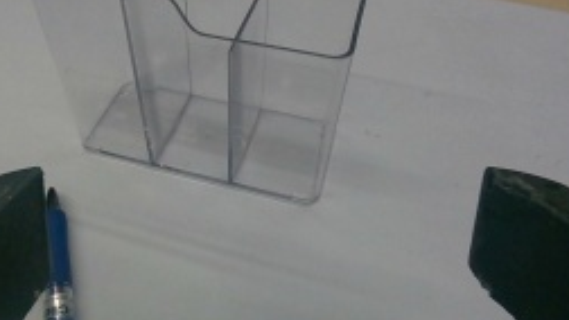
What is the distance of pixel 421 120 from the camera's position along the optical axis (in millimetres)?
284

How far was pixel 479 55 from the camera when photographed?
0.33 metres

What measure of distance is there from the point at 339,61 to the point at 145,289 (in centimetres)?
11.9

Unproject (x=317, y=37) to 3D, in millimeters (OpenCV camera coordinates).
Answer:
(14, -58, 234)

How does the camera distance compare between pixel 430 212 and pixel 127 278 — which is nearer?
pixel 127 278

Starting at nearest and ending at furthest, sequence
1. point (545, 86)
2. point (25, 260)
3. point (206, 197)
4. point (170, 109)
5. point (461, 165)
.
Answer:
point (25, 260), point (170, 109), point (206, 197), point (461, 165), point (545, 86)

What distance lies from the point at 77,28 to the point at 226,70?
0.06m

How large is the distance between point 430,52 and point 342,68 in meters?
0.17

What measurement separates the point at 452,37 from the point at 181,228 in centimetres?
22.7

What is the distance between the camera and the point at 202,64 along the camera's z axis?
0.19m

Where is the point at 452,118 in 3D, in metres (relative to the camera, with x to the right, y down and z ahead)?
(0.091, -0.023, 0.287)

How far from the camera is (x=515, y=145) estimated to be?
0.910 feet

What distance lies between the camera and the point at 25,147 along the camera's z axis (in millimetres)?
244

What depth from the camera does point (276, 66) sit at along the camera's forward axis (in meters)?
0.18

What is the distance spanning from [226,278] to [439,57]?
0.667ft

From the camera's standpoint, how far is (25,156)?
24.1cm

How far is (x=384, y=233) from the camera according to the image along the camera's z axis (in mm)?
231

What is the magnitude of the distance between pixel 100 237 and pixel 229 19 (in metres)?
0.12

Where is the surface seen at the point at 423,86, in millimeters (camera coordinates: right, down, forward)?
(80, -43, 304)

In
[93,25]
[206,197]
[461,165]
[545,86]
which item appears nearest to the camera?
[93,25]

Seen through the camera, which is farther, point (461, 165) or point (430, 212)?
point (461, 165)

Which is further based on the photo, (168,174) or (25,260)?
(168,174)

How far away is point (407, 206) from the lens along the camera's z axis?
243mm
